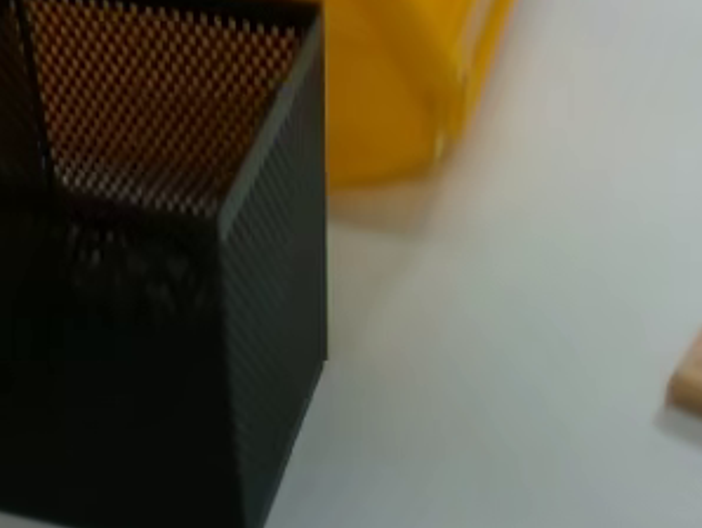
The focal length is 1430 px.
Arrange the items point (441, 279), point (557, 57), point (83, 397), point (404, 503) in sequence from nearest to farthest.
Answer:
point (83, 397), point (404, 503), point (441, 279), point (557, 57)

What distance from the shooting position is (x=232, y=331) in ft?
0.89

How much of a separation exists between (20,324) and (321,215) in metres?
0.08

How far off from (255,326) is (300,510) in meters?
0.07

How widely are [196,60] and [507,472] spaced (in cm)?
12.3

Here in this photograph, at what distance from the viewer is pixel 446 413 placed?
1.180ft

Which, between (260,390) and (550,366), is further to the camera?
(550,366)

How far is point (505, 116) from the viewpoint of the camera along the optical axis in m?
0.45

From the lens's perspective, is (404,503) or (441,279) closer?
(404,503)

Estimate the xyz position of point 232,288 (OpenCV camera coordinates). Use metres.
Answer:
(-0.022, 0.005, 0.265)

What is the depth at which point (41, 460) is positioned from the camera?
1.030ft

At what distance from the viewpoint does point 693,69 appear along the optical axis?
0.47 m

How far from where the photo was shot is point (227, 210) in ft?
0.83

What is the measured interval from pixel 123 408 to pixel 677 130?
0.721 feet

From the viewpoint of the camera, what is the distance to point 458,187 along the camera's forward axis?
42.3 centimetres

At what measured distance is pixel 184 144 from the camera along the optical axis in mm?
330

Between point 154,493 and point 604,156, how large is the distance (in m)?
0.19

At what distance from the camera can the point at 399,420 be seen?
0.36 metres

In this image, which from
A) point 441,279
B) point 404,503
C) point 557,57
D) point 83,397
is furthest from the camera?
point 557,57

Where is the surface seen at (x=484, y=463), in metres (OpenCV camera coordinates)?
(0.032, 0.048, 0.349)

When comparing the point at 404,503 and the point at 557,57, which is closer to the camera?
the point at 404,503

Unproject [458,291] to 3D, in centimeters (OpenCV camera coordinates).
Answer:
(2.9, 0.7, 39.2)

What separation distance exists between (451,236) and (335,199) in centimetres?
3.7
